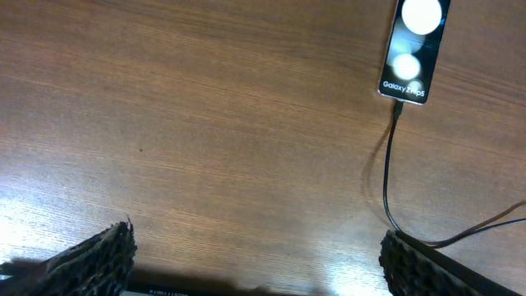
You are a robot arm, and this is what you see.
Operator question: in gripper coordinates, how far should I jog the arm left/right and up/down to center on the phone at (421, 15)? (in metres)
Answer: right 0.212 metres, then up 0.077 metres
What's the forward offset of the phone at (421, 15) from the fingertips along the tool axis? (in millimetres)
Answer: 327 millimetres
